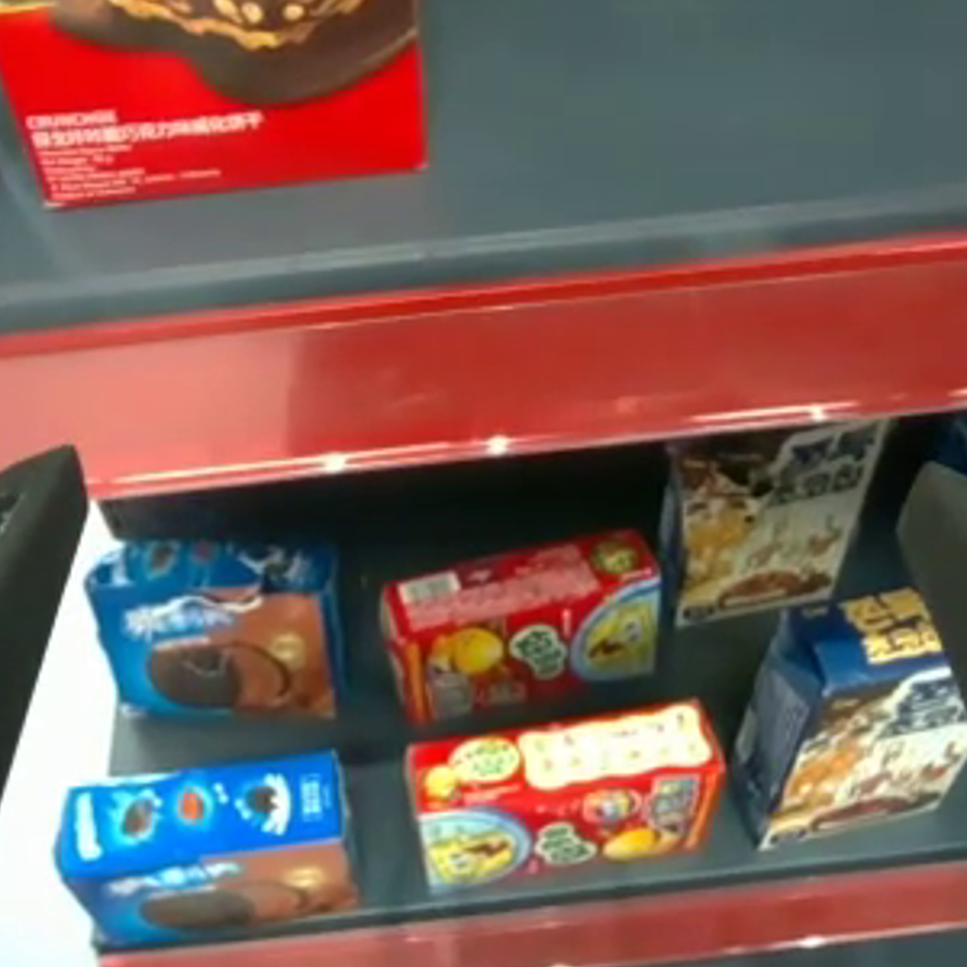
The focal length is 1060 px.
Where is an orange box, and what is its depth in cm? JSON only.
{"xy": [572, 794], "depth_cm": 48.6}
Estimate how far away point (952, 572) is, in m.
0.116
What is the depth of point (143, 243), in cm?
24.1
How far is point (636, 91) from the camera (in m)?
0.269
